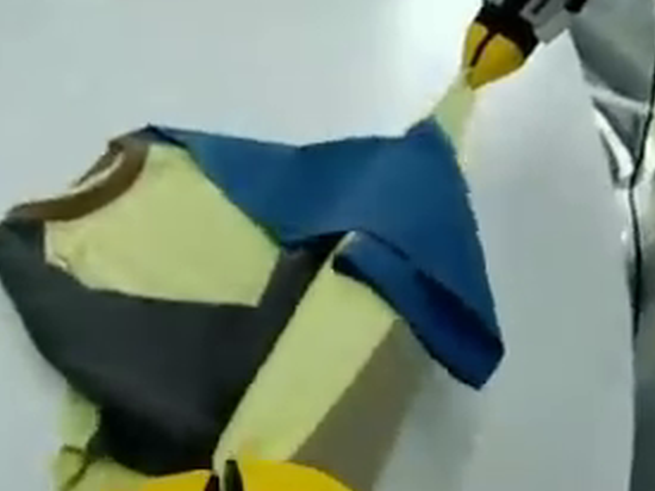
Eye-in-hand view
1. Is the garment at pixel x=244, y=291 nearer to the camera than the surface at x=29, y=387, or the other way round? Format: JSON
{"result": "surface at x=29, y=387"}
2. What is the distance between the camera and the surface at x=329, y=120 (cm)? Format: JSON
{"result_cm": 49.7}
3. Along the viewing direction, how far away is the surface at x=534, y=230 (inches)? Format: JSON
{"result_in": 16.3}
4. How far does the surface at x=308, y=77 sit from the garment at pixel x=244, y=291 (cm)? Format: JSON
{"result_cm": 33.0}
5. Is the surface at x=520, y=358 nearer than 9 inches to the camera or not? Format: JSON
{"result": false}
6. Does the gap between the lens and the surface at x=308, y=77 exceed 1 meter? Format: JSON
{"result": false}
